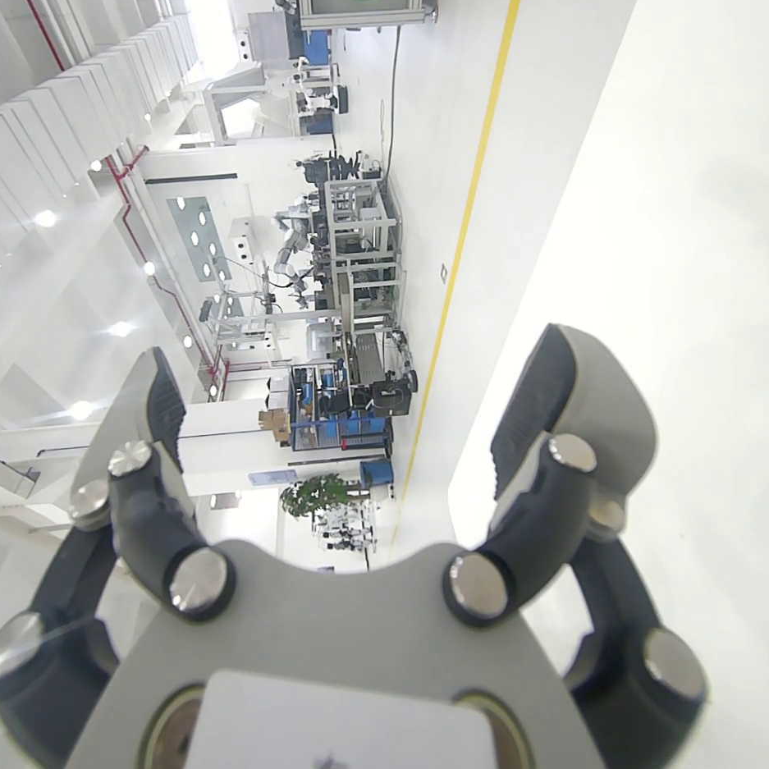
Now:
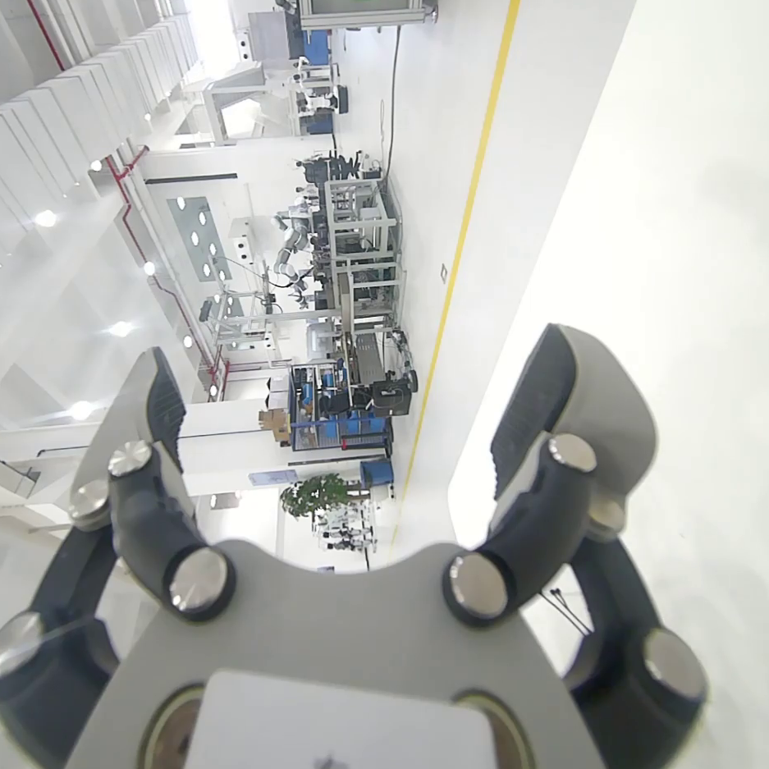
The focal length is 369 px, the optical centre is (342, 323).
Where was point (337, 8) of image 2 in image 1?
[337, 8]
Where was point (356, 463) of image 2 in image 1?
[356, 463]
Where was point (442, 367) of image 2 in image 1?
[442, 367]
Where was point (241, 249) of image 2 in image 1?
[241, 249]
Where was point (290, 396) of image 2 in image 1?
[289, 396]
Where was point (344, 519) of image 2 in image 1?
[344, 519]
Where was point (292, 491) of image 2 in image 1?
[292, 491]
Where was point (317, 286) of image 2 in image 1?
[317, 286]
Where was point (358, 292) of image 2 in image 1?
[358, 292]
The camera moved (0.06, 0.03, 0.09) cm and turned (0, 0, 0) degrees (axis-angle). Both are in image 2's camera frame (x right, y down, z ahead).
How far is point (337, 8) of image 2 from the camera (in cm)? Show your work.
Match in image 1: (337, 8)
Lens distortion: small
With the camera's turn undone = (337, 8) rotated by (0, 0, 0) degrees = (337, 8)
Disparity in x = 337 - 337 = 0 px, too small to triangulate
Depth by eye ≈ 254.4 cm
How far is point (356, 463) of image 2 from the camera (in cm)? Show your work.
Match in image 1: (356, 463)
Lens distortion: small
With the camera's turn undone = (356, 463) rotated by (0, 0, 0) degrees = (356, 463)
Disparity in x = 356 - 356 = 0 px, too small to triangulate
Depth by eye ≈ 606.8 cm
